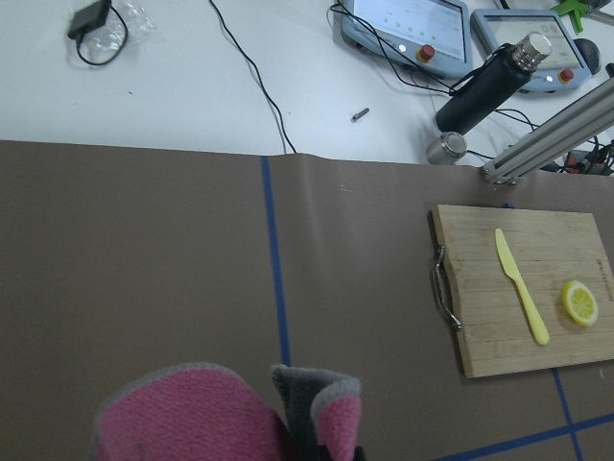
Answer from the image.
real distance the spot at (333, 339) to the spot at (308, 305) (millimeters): 49
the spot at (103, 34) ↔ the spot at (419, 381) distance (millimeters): 678
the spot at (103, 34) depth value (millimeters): 683
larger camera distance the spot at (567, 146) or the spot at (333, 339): spot at (567, 146)
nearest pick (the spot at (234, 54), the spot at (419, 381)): spot at (419, 381)
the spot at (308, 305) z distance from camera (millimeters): 532
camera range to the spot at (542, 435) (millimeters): 588
